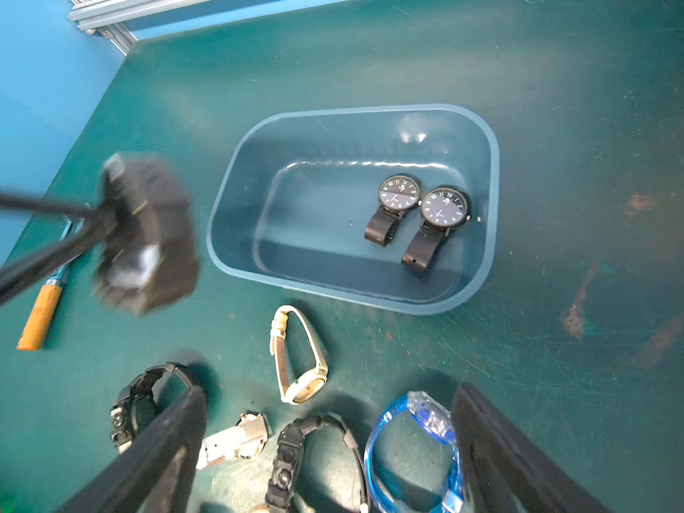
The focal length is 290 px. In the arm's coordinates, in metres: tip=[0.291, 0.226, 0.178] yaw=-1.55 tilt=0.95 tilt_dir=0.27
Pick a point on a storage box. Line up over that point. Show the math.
Storage box: at (494, 177)
Spot straight below the gripper: (386, 401)
Offset right in the picture: about 0.099 m
Offset up in the picture: about 0.138 m
Picture right, in the arm's axes = (cos(yaw), sin(yaw)) = (cos(-1.55), sin(-1.55)) = (0.021, -1.000)
Picture up, in the arm's axes = (-sin(yaw), cos(yaw)) = (1.000, 0.021)
Move = offset right * picture right + offset up * picture up = 0.099 * (0.021, -1.000) + 0.138 * (1.000, 0.021) = (0.140, -0.096) m
New position = tip + move = (0.291, 0.226) + (0.140, -0.096) = (0.431, 0.130) m
Length of the move = sqrt(0.140^2 + (-0.096)^2) = 0.170 m
Lined up before moving (within 0.02 m)? 0.170 >= 0.02, so no
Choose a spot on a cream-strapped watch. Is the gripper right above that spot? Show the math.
Cream-strapped watch: at (299, 356)
Spot straight below the gripper: (386, 401)
Offset right in the picture: about -0.079 m
Offset up in the picture: about 0.036 m
Picture right, in the arm's axes = (cos(yaw), sin(yaw)) = (cos(-1.55), sin(-1.55)) = (0.021, -1.000)
Picture up, in the arm's axes = (-sin(yaw), cos(yaw)) = (1.000, 0.021)
Move = offset right * picture right + offset up * picture up = -0.079 * (0.021, -1.000) + 0.036 * (1.000, 0.021) = (0.034, 0.080) m
New position = tip + move = (0.291, 0.226) + (0.034, 0.080) = (0.325, 0.306) m
Length of the move = sqrt(0.034^2 + 0.080^2) = 0.087 m
Lined up (within 0.02 m)? 0.087 >= 0.02, so no
